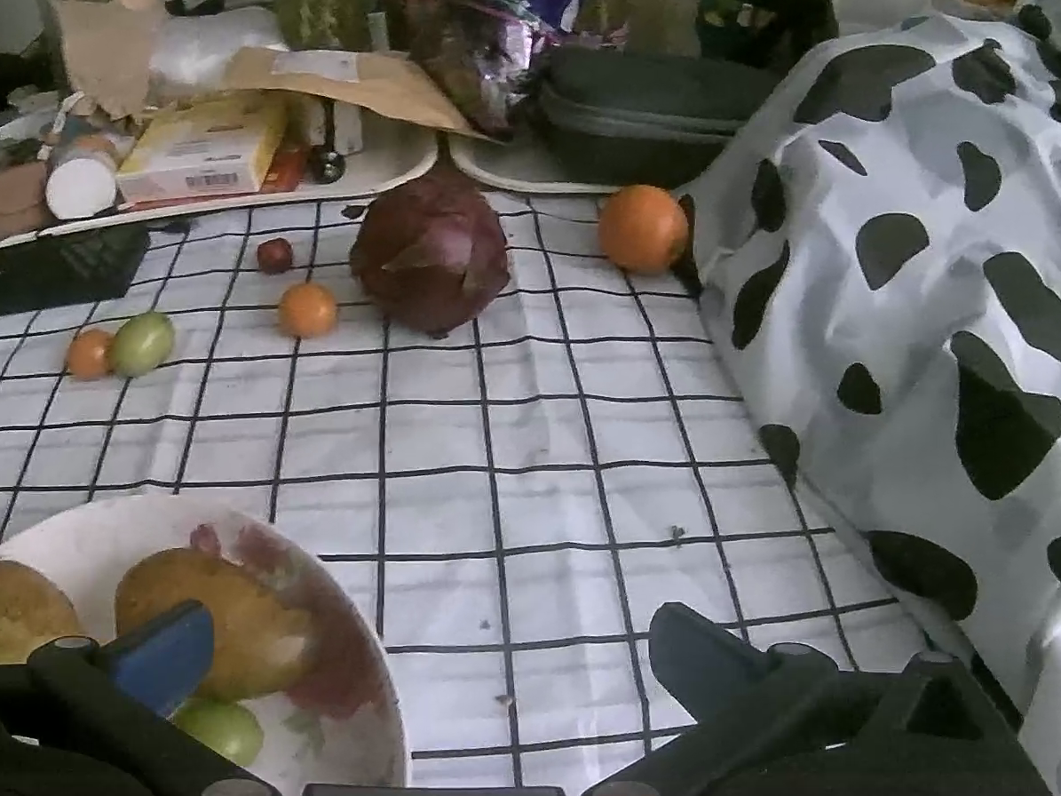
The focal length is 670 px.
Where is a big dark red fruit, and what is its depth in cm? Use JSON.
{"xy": [430, 255], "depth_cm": 29.1}
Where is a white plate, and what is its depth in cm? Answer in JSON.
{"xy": [88, 530], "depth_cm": 23.8}
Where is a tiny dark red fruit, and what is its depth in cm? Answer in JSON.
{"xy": [274, 255], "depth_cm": 37.0}
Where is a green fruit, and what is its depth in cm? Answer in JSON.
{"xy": [143, 344], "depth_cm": 31.6}
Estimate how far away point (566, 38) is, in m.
0.41
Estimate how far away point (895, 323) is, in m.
0.26
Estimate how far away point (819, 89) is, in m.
0.29
